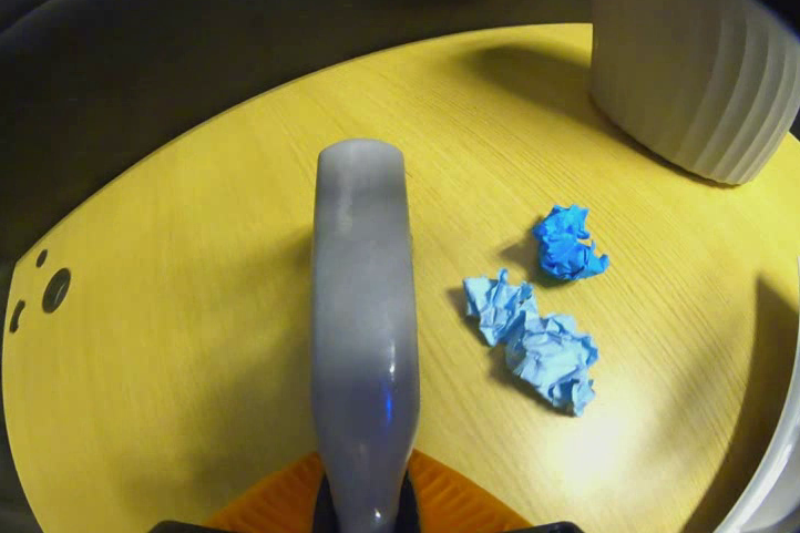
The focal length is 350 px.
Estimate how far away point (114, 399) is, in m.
0.179
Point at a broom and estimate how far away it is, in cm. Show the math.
Location: (362, 329)
Edges: (311, 411), (419, 411)
Span in pixels = 419 - 311 = 108 px
True span: about 3.3 cm
Distance from the camera = focal length * true span / span in pixels = 350 * 3.3 / 108 = 10.7 cm
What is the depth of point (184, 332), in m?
0.192
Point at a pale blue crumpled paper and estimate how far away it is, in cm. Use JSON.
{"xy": [536, 342], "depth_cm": 15.0}
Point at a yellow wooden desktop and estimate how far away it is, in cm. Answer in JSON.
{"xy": [193, 351], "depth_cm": 18.6}
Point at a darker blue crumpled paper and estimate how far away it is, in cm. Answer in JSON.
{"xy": [570, 243], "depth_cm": 16.7}
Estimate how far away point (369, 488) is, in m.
0.092
